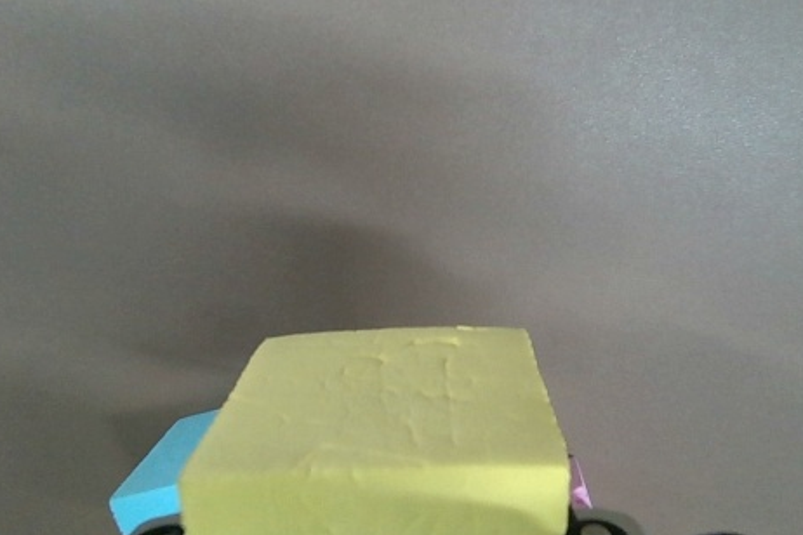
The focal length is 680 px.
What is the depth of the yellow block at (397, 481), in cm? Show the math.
Physical span ≈ 6.2 cm
Endpoints: (181, 481), (567, 481)
Span in the image = 567 − 181 = 386 px
Depth = focal length × physical span / span in the image = 680 × 6.2 / 386 = 10.9 cm
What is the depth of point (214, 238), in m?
0.270
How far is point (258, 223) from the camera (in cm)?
26.8
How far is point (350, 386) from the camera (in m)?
0.138
